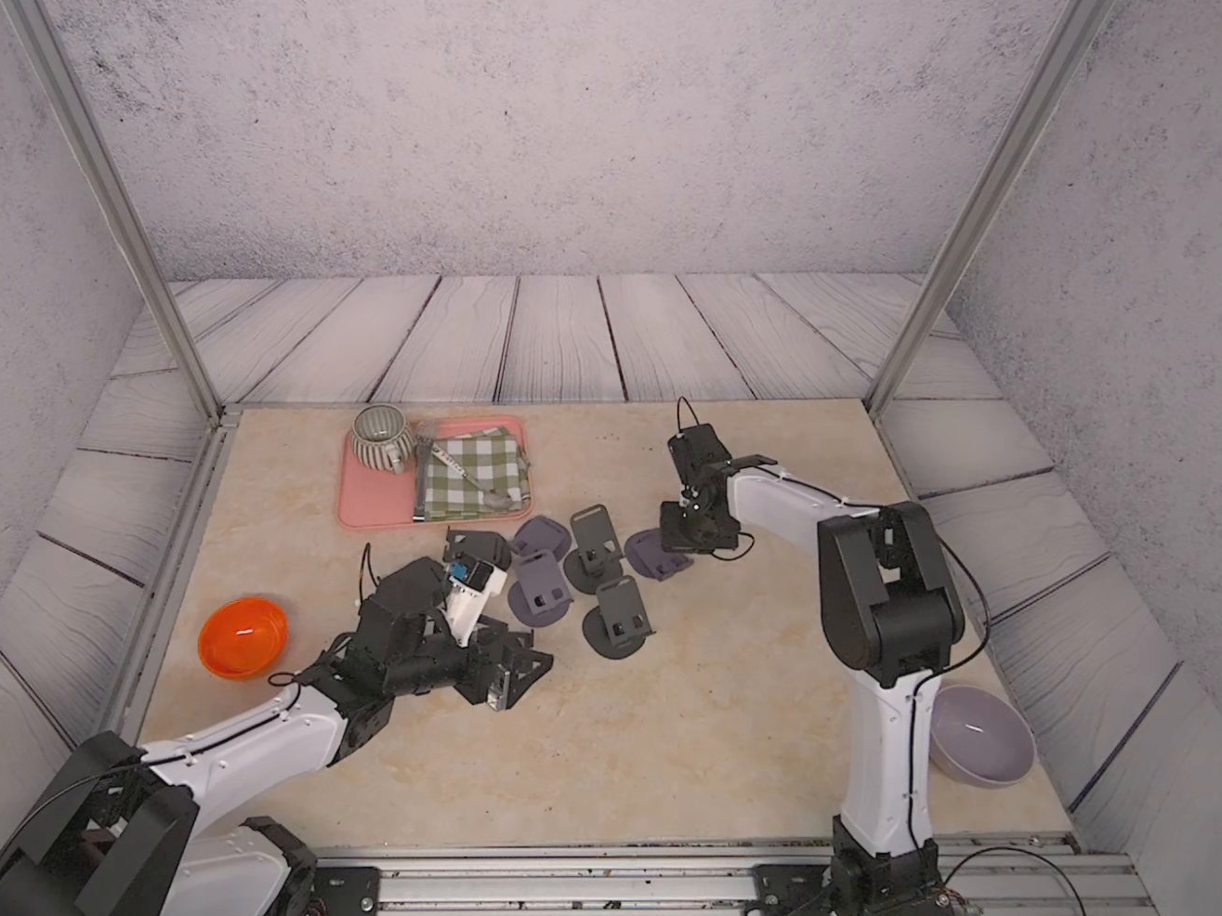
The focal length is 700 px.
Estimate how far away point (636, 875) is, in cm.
77.5
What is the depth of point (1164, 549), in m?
0.728
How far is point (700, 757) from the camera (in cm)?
85.3
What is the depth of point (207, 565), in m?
1.036
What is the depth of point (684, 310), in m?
1.137
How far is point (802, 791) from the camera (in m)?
0.822
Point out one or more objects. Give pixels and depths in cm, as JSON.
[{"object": "aluminium front rail", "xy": [1078, 914], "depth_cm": 74.2}, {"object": "white handled spoon", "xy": [501, 500], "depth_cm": 107.8}, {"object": "green checkered cloth", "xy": [494, 459], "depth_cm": 114.4}]
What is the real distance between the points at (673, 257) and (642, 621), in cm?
54.1
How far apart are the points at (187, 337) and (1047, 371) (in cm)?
123.8
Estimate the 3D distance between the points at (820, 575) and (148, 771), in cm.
53.7
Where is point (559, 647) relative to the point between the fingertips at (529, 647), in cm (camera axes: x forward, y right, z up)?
12.9, 4.5, -3.5
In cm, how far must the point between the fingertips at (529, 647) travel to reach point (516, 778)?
16.4
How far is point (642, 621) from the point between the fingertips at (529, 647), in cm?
17.9
